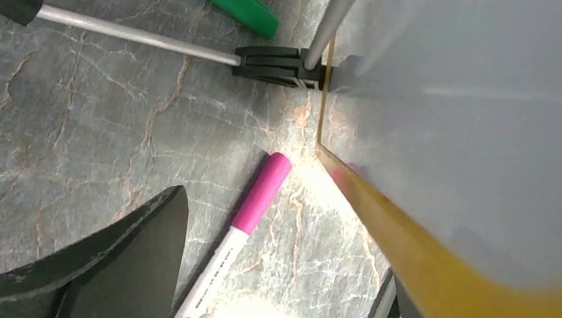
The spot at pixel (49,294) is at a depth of 2.7 inches.
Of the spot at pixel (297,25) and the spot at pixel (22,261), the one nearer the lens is the spot at pixel (22,261).
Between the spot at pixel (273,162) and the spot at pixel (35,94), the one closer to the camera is the spot at pixel (35,94).
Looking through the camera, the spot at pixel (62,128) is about 6.3 inches away.
